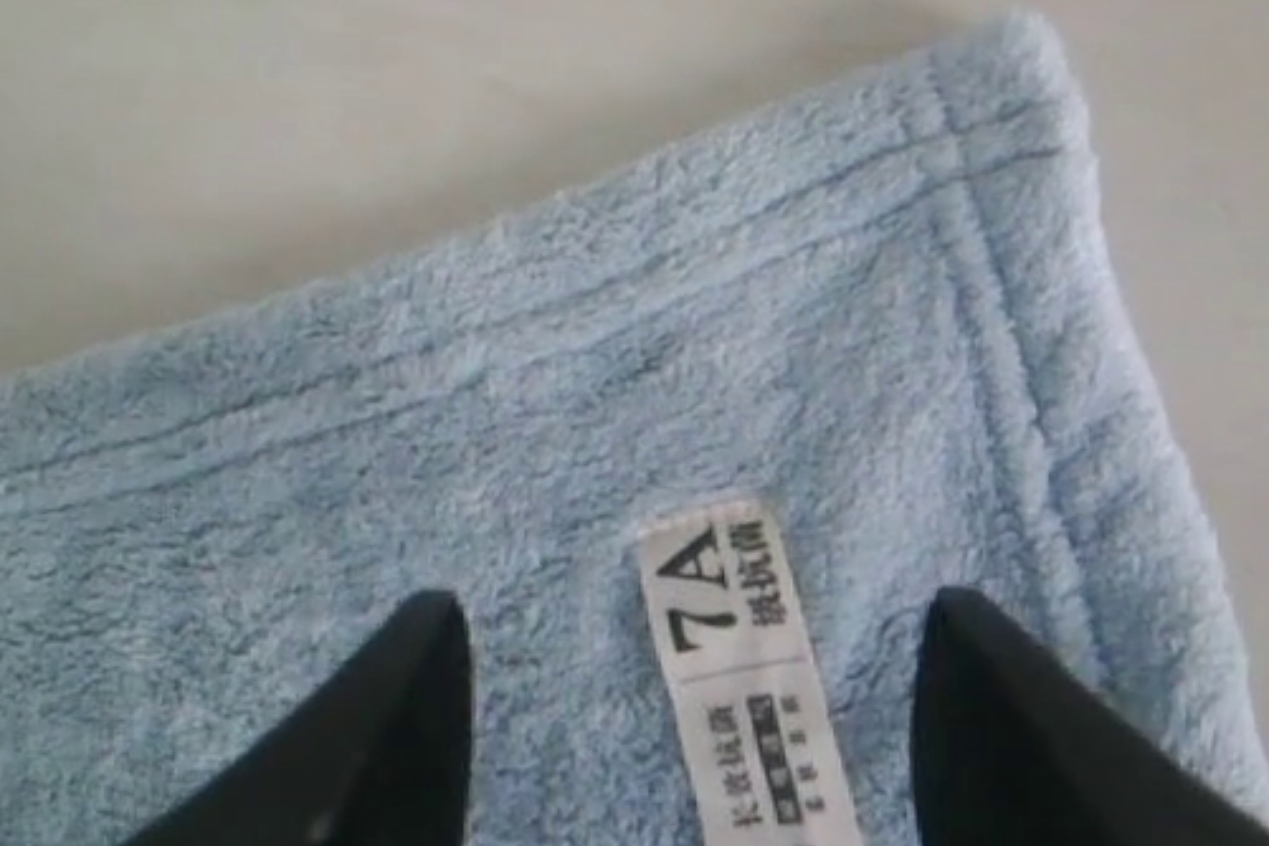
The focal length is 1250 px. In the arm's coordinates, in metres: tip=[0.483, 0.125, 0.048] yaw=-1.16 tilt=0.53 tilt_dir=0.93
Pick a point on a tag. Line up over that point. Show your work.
Tag: pixel (761, 720)
Where the gripper would land: (778, 633)
Gap right in the image ~ -0.002 m
Gap up in the image ~ -0.010 m
Image right, in the arm's axes = (cos(yaw), sin(yaw)) = (cos(-1.16), sin(-1.16)) = (0.399, -0.917)
Image up, in the arm's axes = (-sin(yaw), cos(yaw)) = (0.917, 0.399)
Move = gap right * image right + gap up * image up = -0.002 * (0.399, -0.917) + (-0.010) * (0.917, 0.399) = (-0.010, -0.002) m
New position = tip + move = (0.483, 0.125) + (-0.010, -0.002) = (0.473, 0.123) m
Distance to move = sqrt((-0.010)**2 + (-0.002)**2) = 0.010 m
Lined up before moving (within 0.02 m)? 0.010 < 0.02, so yes
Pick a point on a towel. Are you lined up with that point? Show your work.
Towel: pixel (404, 454)
Where the gripper would land: (778, 633)
Gap right in the image ~ -0.054 m
Gap up in the image ~ 0.022 m
Image right, in the arm's axes = (cos(yaw), sin(yaw)) = (cos(-1.16), sin(-1.16)) = (0.399, -0.917)
Image up, in the arm's axes = (-sin(yaw), cos(yaw)) = (0.917, 0.399)
Move = gap right * image right + gap up * image up = -0.054 * (0.399, -0.917) + 0.022 * (0.917, 0.399) = (-0.001, 0.058) m
New position = tip + move = (0.483, 0.125) + (-0.001, 0.058) = (0.482, 0.183) m
Distance to move = sqrt((-0.001)**2 + 0.058**2) = 0.058 m
Lined up (within 0.02 m)? 0.058 >= 0.02, so no
